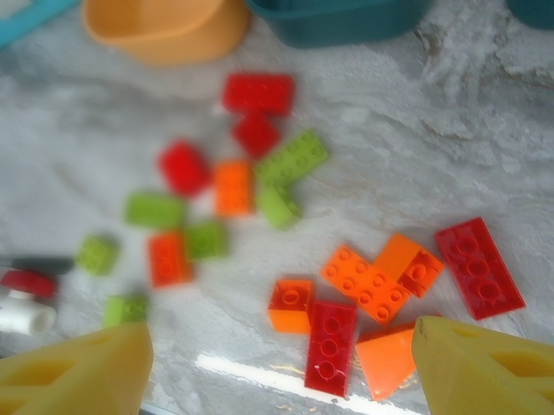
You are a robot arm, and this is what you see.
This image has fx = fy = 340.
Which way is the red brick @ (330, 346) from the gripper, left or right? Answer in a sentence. The lateral correction needed for the red brick @ (330, 346) is to the right.
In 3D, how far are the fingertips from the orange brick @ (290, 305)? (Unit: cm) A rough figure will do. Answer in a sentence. From the end effector fingertips to the orange brick @ (290, 305) it is 18 cm.
